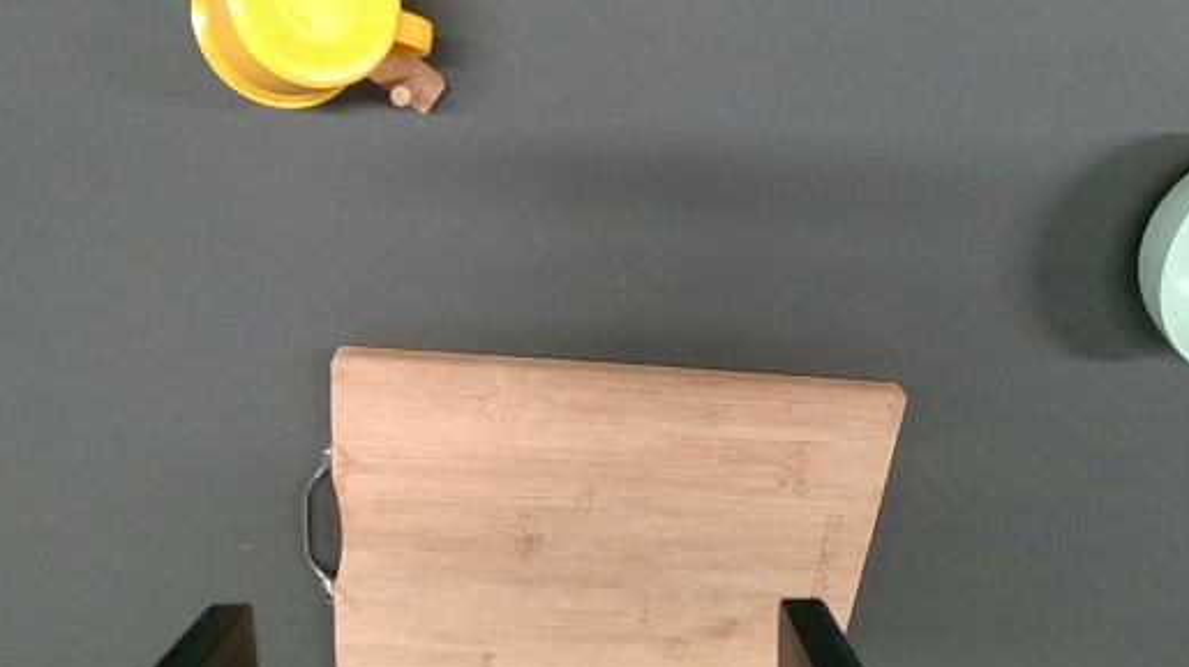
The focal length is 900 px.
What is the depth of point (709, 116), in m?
0.47
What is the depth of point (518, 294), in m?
0.50
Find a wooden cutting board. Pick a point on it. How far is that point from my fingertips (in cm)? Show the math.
Where the fingertips would meet: at (520, 659), depth ~ 16.4 cm
Wooden cutting board: at (566, 529), depth ~ 54.8 cm
Forward = object depth - fingertip depth = 54.8 - 16.4 = 38.4 cm
Right of the fingertips ~ 0.4 cm
Down from the fingertips ~ 6.5 cm
Distance = sqrt(forward**2 + right**2 + down**2) = sqrt(38.4**2 + 0.4**2 + 6.5**2) = 38.9 cm
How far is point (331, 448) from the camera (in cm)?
52.7
